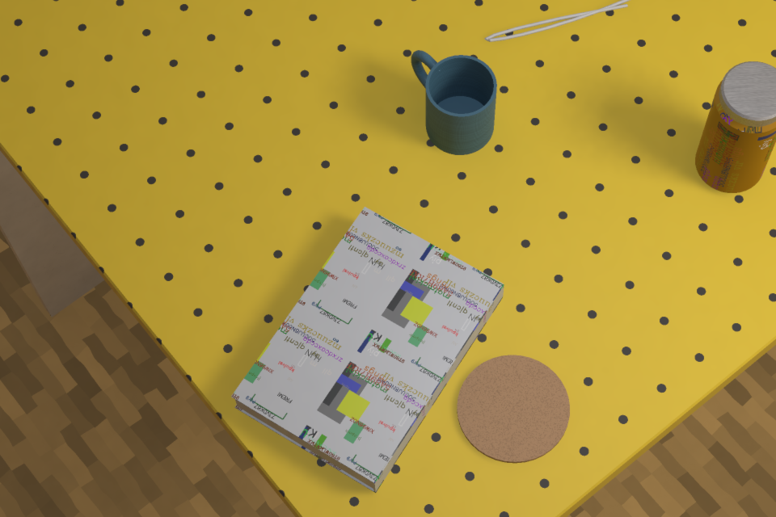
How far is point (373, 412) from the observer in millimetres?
1427

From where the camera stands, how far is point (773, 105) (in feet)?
4.648

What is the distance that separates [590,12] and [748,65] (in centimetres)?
23.8

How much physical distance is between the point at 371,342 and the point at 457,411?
0.100 meters

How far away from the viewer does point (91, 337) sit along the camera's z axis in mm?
2367

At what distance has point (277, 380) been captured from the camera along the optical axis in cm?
144.1

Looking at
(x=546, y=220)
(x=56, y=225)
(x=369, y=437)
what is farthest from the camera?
(x=56, y=225)

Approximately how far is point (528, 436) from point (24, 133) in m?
0.579

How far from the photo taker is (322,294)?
58.08 inches

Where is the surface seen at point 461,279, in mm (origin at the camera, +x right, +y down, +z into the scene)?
(67, 20, 1478)

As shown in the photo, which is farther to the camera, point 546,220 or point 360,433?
point 546,220

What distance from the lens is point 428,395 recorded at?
1.432 metres

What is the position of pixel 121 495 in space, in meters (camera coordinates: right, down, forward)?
(-0.375, 0.334, 2.266)

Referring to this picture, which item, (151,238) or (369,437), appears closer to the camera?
(369,437)

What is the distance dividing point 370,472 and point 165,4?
0.551 m

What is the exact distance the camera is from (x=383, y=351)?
57.11 inches

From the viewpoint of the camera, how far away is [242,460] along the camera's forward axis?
2283mm
